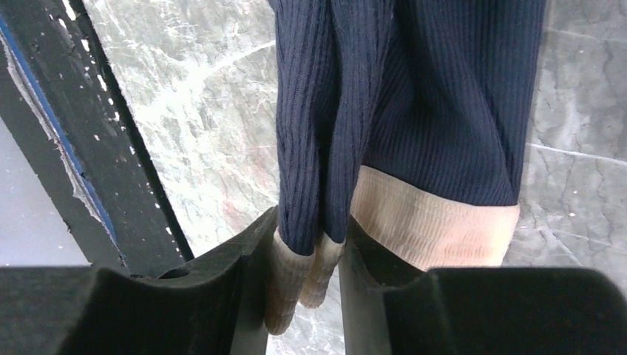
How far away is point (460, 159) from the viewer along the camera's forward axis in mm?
123

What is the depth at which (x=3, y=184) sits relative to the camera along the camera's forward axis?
277mm

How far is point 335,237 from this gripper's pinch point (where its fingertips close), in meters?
0.047

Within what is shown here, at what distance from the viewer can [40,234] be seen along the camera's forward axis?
0.293m

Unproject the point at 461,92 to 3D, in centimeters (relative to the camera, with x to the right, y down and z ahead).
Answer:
(5.1, -3.0, 11.4)

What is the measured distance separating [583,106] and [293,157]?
4.22 inches

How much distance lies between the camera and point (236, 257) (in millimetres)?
88

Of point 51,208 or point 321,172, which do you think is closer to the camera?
point 321,172

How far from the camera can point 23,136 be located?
235 mm

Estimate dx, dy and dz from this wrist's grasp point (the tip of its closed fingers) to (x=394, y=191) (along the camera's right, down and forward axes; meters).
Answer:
(0.038, -0.012, -0.013)

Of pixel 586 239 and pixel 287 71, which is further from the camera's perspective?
pixel 586 239

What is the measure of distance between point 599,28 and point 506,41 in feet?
0.093

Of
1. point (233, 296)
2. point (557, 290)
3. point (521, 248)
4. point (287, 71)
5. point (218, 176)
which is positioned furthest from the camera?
point (218, 176)

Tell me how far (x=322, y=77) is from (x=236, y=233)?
0.470 feet

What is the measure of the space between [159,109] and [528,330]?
198 millimetres

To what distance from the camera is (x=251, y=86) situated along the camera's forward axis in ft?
0.517

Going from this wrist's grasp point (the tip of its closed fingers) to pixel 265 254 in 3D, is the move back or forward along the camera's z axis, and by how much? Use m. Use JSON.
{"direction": "back", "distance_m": 0.046}

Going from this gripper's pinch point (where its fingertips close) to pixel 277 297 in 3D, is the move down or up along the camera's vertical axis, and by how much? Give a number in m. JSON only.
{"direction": "down", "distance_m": 0.022}

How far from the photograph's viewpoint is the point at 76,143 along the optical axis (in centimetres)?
22.2

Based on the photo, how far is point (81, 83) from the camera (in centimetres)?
19.6

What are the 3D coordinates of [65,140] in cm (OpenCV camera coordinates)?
(-17.8, -2.5, 22.3)

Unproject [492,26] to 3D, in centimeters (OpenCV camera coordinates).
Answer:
(5.9, -5.1, 10.8)

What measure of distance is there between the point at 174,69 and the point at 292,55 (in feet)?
0.362

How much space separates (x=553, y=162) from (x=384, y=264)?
0.091m

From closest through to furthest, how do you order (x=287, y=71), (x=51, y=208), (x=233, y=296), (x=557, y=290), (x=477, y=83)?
(x=557, y=290)
(x=233, y=296)
(x=287, y=71)
(x=477, y=83)
(x=51, y=208)

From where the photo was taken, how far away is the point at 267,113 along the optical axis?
0.528 feet

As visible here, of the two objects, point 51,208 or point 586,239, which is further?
point 51,208
